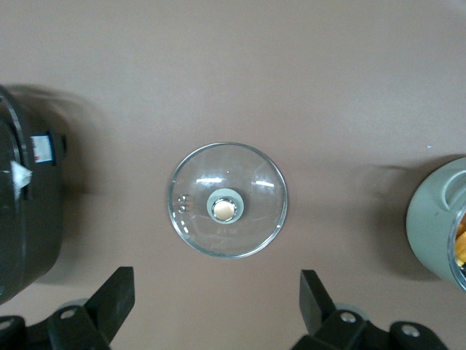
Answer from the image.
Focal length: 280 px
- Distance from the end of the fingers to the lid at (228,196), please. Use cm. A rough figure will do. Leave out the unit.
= 37
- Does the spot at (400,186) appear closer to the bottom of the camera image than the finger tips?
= no
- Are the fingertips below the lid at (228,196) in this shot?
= yes
